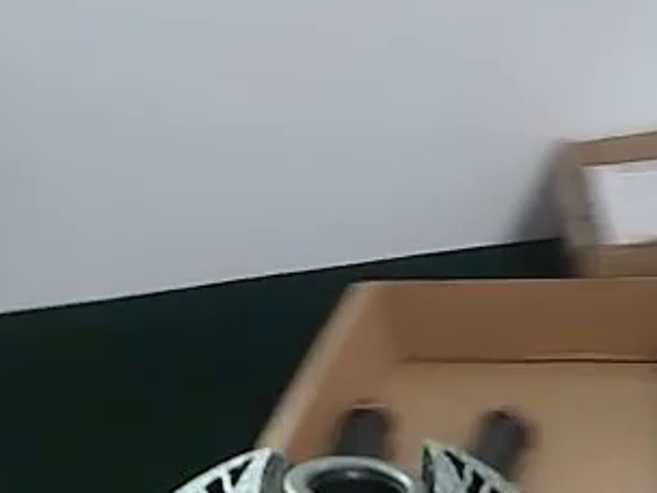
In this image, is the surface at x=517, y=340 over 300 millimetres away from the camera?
yes

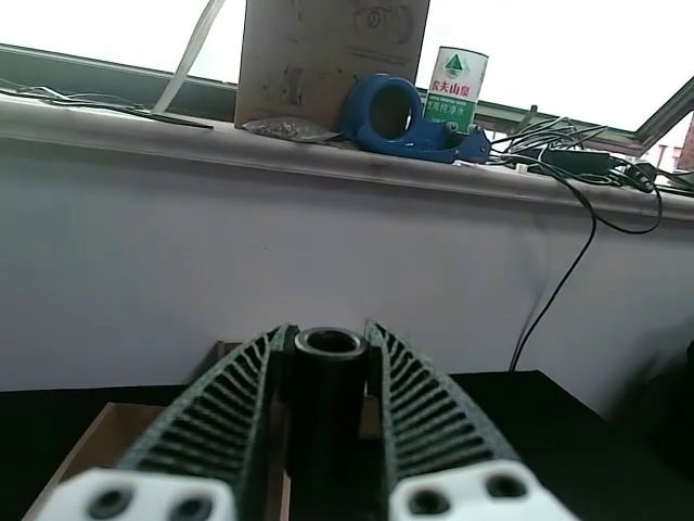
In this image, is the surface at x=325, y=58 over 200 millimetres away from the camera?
yes

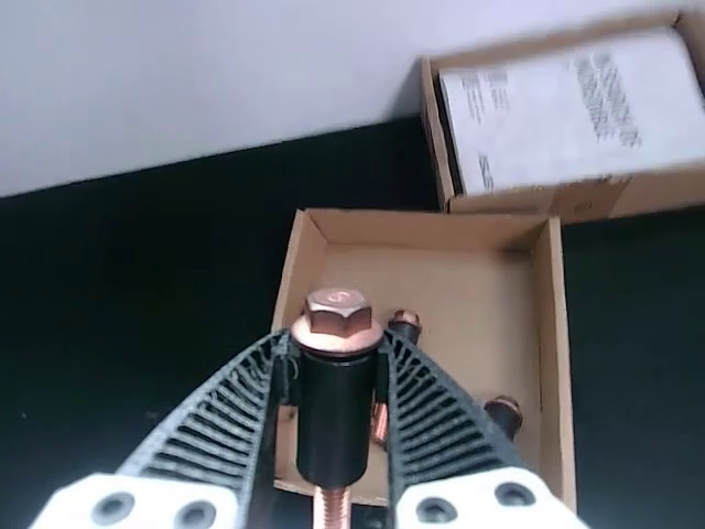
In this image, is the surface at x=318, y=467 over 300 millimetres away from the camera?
no

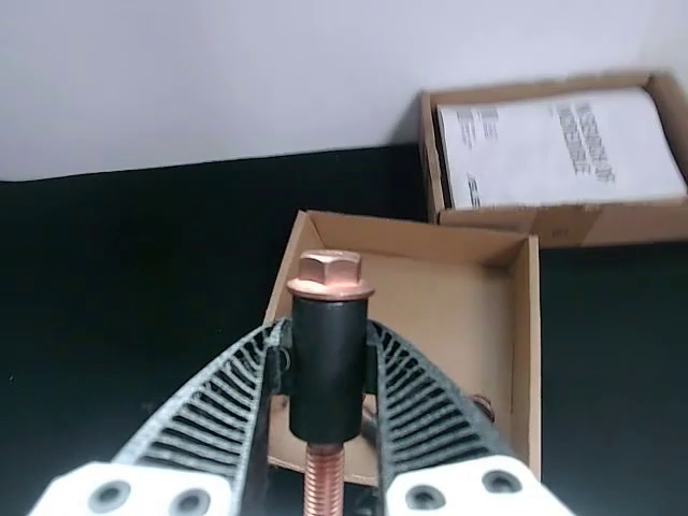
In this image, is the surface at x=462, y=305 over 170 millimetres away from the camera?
yes

